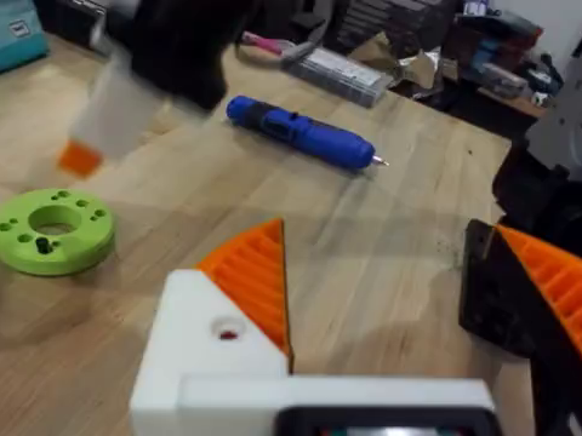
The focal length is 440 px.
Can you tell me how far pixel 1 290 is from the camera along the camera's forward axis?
30.9cm

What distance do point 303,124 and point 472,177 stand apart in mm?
293

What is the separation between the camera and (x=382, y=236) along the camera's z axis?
0.49m

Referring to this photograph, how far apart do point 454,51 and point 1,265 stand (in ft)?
6.15

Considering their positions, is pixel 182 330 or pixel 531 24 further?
pixel 531 24

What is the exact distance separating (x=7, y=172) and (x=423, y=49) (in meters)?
1.66

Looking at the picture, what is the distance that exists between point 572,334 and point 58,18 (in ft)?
2.49

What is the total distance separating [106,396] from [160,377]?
0.21m

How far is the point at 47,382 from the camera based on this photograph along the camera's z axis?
10.57 inches

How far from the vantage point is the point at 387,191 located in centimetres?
57.6

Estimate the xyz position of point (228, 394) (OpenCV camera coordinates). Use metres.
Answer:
(-0.012, 0.035, 0.087)

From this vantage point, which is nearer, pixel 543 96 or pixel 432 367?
pixel 432 367

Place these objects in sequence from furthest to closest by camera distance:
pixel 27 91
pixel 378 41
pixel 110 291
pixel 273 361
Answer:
pixel 378 41 > pixel 27 91 > pixel 110 291 > pixel 273 361

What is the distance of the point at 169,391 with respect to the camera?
0.297 ft

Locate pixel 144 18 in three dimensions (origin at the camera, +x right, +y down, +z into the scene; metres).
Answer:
(-0.070, -0.095, 0.210)

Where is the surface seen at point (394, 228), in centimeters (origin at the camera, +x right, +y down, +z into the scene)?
(12.0, 1.2, 51.3)

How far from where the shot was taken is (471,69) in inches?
67.33

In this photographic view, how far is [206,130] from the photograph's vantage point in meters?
0.57

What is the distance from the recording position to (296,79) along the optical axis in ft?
2.68

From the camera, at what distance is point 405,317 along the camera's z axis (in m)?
0.40

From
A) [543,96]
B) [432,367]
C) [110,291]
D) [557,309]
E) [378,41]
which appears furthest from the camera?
[543,96]

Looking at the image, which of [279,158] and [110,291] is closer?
[110,291]

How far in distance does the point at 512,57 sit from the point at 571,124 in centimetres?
168.6
